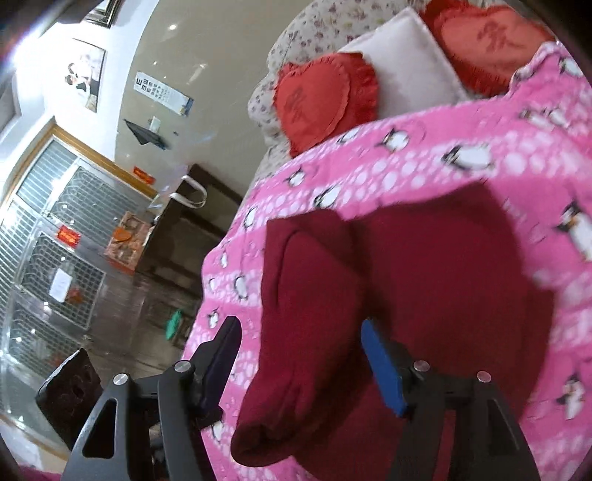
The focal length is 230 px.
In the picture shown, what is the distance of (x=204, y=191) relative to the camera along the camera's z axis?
5.287ft

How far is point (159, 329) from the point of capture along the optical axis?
5.947 ft

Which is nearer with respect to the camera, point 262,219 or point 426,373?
point 426,373

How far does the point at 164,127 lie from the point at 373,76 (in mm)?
1584

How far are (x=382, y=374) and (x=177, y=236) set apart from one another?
101.30 inches

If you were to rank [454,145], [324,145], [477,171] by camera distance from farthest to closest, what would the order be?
[324,145], [454,145], [477,171]

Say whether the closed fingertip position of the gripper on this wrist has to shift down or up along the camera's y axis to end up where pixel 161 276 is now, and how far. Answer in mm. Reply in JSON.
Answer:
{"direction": "down", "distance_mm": 100}

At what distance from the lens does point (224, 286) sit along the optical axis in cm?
46.5

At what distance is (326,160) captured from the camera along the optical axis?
0.348 metres

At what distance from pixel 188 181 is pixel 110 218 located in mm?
1158

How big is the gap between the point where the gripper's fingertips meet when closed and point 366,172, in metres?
0.198

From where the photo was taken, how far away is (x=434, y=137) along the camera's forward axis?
0.618ft

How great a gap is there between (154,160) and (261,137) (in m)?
1.146

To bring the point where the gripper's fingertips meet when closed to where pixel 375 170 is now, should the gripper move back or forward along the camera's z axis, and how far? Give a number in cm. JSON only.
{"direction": "forward", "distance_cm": 10.5}

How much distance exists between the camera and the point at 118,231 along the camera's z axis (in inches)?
64.09

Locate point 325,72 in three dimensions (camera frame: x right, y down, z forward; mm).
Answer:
(71, -487, 429)

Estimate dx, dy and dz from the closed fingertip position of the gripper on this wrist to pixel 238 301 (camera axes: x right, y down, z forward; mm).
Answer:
(-113, 35, 284)

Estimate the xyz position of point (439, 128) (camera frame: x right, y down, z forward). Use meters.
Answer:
(0.160, -0.153, 0.188)

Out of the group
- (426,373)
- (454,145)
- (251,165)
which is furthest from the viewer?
(251,165)

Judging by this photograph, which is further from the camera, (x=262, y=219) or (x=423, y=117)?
(x=262, y=219)

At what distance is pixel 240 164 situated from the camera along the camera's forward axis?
155.5cm

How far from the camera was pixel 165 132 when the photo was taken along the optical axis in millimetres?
1312

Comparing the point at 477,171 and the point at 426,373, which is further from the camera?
the point at 477,171

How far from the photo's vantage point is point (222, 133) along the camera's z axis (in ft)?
4.249

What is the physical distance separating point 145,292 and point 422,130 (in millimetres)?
2447

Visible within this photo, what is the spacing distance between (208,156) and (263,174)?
0.984 m

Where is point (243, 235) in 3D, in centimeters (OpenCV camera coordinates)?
(-10.7, -5.4, 43.4)
